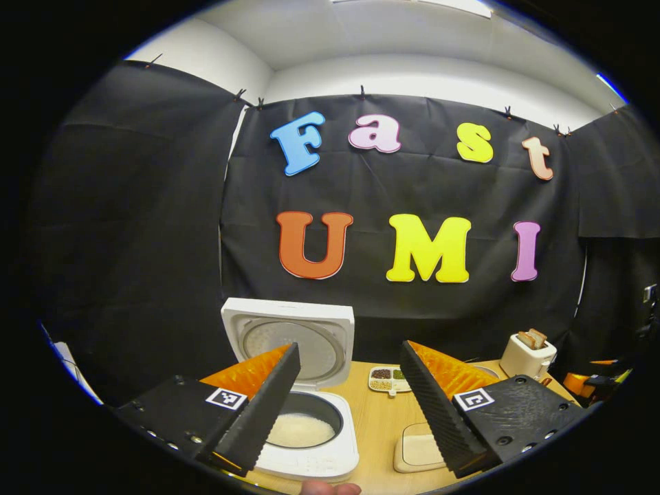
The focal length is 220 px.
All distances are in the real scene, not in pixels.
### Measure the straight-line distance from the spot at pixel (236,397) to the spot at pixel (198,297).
Measured point to point, the spot at pixel (236,397) and the spot at pixel (198,297) are 34.7 in apart.

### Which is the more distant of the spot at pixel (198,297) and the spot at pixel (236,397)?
Between the spot at pixel (198,297) and the spot at pixel (236,397), the one lying at greater depth is the spot at pixel (198,297).

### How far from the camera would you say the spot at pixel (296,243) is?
The distance from the camera to the spot at pixel (296,243) is 34.3 in.

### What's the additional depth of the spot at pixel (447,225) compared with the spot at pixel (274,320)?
Relative to the camera, the spot at pixel (447,225) is deeper than the spot at pixel (274,320) by 17.1 in.

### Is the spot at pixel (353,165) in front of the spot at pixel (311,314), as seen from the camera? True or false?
false

